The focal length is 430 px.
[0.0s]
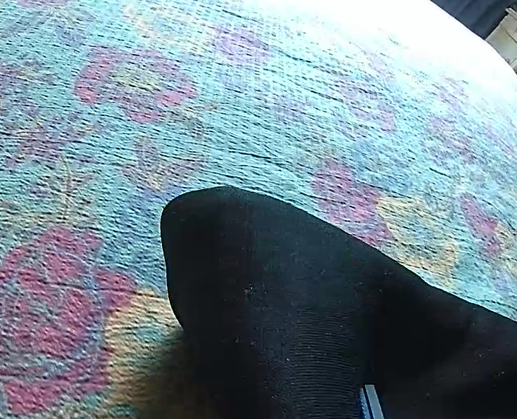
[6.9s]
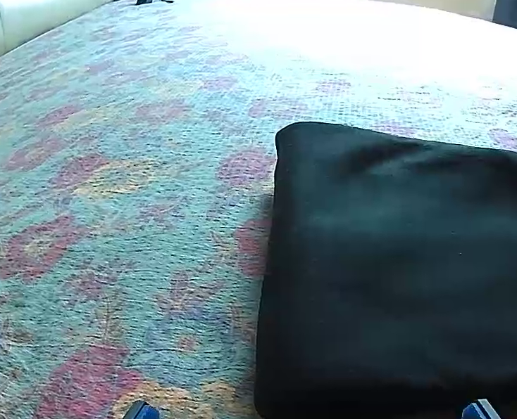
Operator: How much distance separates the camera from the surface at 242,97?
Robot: 0.557 meters.
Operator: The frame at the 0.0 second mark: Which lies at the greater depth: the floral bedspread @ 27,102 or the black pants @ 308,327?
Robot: The floral bedspread.
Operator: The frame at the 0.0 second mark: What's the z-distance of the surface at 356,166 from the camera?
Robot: 0.290 meters.
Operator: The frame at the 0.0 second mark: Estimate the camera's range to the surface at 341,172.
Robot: 0.277 meters.
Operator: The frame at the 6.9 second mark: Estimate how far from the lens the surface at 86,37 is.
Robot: 1.001 meters.
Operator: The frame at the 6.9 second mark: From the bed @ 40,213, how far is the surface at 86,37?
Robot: 0.817 meters.
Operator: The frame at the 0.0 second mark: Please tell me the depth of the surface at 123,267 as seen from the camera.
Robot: 0.160 meters.
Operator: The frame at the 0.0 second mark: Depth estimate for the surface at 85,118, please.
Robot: 0.204 meters.
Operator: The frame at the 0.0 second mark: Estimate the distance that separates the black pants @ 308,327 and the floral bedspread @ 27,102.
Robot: 0.176 meters.
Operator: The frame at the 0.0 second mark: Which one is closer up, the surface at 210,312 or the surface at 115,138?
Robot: The surface at 210,312.
